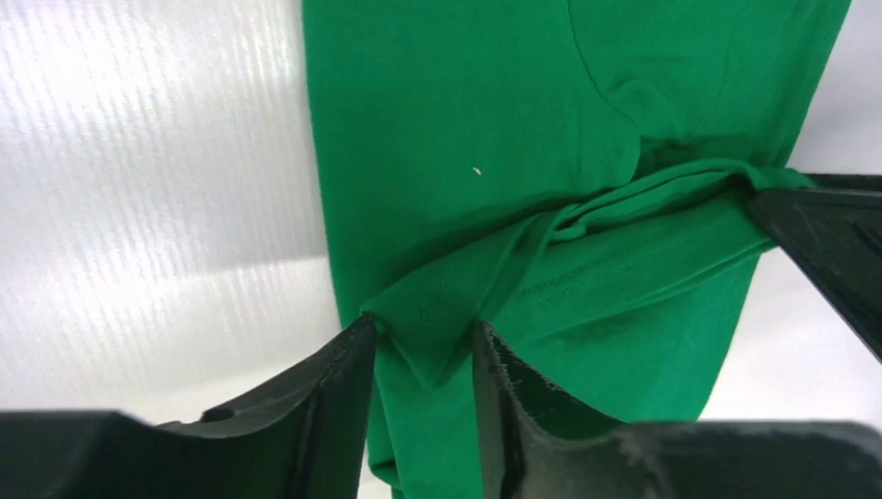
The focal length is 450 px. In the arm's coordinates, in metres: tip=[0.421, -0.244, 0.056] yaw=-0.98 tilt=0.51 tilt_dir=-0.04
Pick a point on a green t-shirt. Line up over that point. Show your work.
Green t-shirt: pixel (458, 156)
Going straight down, the gripper lands at: (417, 313)
Error right in the image ≈ 0.020 m
Error up in the image ≈ 0.049 m
Image right, in the arm's axes = (cos(yaw), sin(yaw)) = (cos(-0.98), sin(-0.98)) = (0.557, -0.830)
Image up, in the arm's axes = (-sin(yaw), cos(yaw)) = (0.830, 0.557)
Move = error right × image right + error up × image up = 0.020 × (0.557, -0.830) + 0.049 × (0.830, 0.557) = (0.052, 0.011) m
Target = tip + move = (0.421, -0.244) + (0.052, 0.011) = (0.473, -0.233) m
Length of the move = √(0.052² + 0.011²) = 0.053 m
Lined up before moving (within 0.02 m)? 0.053 ≥ 0.02, so no
